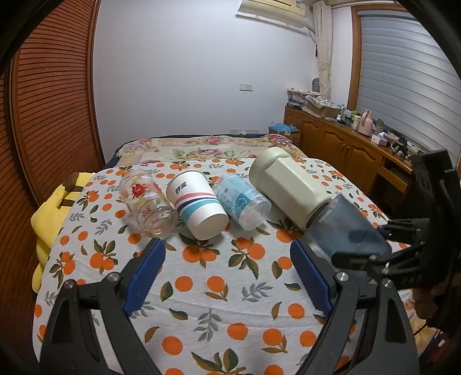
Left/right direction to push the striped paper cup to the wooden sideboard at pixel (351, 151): right.
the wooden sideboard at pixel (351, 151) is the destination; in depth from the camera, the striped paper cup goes farther
